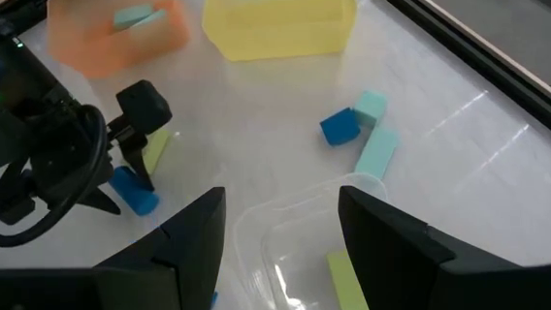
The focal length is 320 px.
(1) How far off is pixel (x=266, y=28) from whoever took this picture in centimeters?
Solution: ~37.3cm.
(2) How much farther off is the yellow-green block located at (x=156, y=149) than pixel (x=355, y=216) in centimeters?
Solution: ~29.5cm.
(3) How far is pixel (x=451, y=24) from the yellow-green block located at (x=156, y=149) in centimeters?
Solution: ~40.1cm.
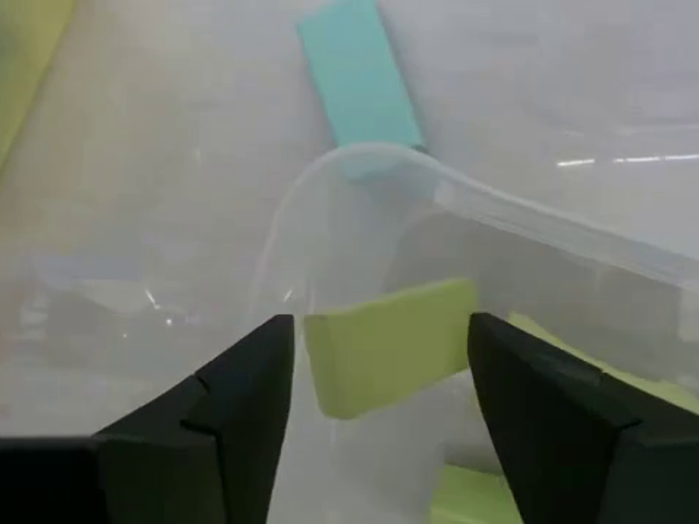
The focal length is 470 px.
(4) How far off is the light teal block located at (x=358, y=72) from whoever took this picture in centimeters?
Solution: ~17.3cm.
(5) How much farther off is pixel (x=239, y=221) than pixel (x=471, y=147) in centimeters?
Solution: ~3.5cm.
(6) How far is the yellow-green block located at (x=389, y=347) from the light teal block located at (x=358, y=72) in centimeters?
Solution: ~10.9cm.
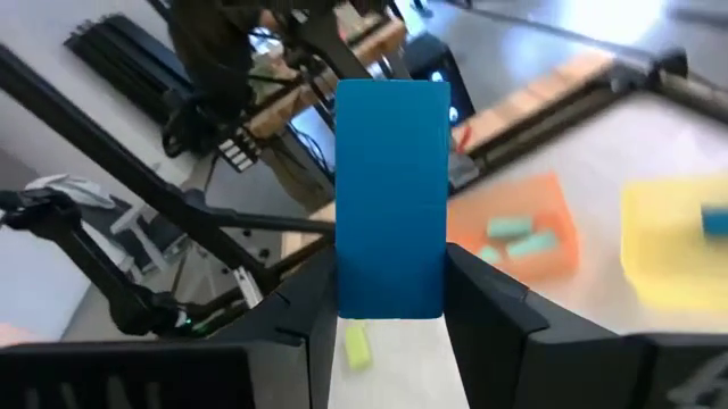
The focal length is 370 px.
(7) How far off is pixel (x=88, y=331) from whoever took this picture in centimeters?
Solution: ~306.2cm.
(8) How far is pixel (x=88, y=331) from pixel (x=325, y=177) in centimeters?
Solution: ~270.6cm.
